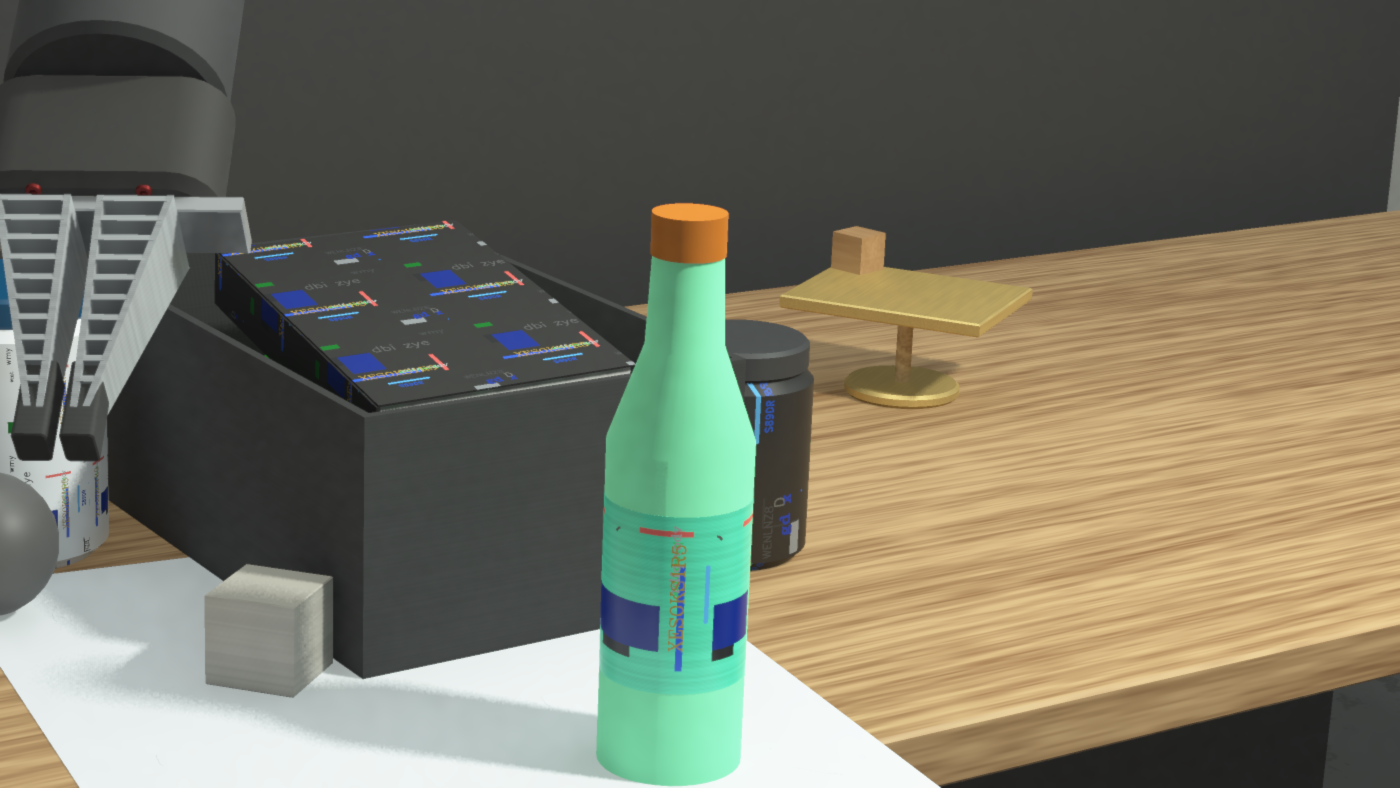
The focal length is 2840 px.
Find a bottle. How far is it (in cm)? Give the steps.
Location: (677, 526)
Edges: (604, 491), (753, 497)
Apparent size = √((753 − 604)² + (497 − 491)²) = 149 px
Physical size ≈ 5.9 cm
Distance from the camera = focal length × physical size ÷ apparent size = 2840 × 5.9 ÷ 149 = 112.5 cm
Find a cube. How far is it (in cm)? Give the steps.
Location: (268, 630)
Edges: (205, 631), (332, 631)
Apparent size = 332 − 205 = 127 px
Physical size ≈ 5.6 cm
Distance from the camera = focal length × physical size ÷ apparent size = 2840 × 5.6 ÷ 127 = 125.2 cm
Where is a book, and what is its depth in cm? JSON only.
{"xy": [406, 317], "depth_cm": 134.9}
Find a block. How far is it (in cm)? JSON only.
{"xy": [858, 250], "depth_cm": 171.4}
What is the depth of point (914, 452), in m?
1.591
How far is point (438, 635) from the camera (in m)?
1.261
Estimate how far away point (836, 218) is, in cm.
203.1
